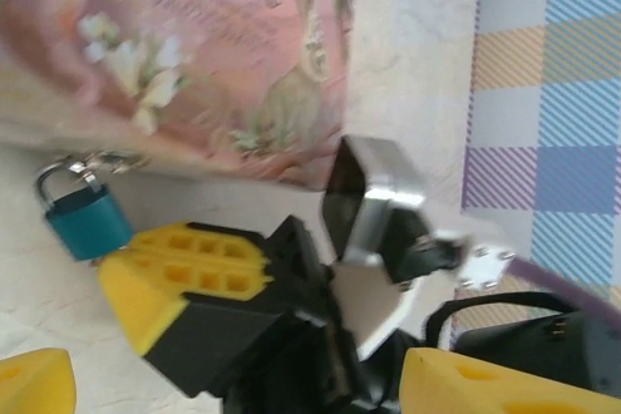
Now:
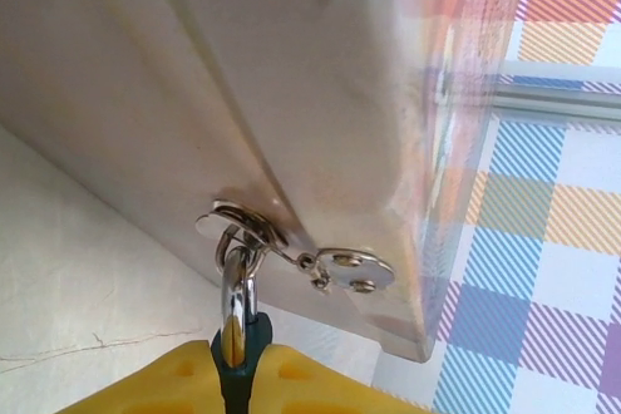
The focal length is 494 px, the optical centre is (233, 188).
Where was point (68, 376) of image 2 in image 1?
[53, 262]
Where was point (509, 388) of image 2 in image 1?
[609, 238]
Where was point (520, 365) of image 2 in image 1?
[616, 213]
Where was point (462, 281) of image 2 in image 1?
[537, 145]
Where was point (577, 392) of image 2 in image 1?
out of view
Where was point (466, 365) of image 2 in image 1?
[557, 227]
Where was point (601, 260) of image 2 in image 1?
out of view
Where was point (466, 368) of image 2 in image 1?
[558, 229]
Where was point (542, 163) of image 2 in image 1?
out of view
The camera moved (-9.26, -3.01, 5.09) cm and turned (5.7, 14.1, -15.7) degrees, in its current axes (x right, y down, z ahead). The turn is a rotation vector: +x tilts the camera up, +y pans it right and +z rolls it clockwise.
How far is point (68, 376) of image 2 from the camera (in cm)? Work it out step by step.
Match in image 1: (53, 262)
Lens distortion: small
Without the rotation = (53, 262) rotated by (-5.7, -14.1, 15.7) degrees = (-129, 248)
Shift in x = -129 - 68 = -197 px
Pixels from centre = -129 - 233 = -362 px
Depth = (focal length * move right - pixels from centre * move ahead) / shift = (494 * (-9.26) - (-362) * 5.09) / (-197) = (-4574.44 - (-1842.58)) / (-197) = -2731.86 / (-197) = 13.9 cm
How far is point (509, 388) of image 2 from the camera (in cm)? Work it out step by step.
Match in image 1: (609, 238)
Lens distortion: small
Without the rotation = (609, 238) rotated by (-5.7, -14.1, 15.7) degrees = (422, 352)
Shift in x = 422 - 509 = -87 px
Pixels from centre = 422 - 233 = 189 px
Depth = (focal length * move right - pixels from centre * move ahead) / shift = (494 * (-9.26) - 189 * 5.09) / (-87) = (-4574.44 - 962.01) / (-87) = -5536.45 / (-87) = 63.6 cm
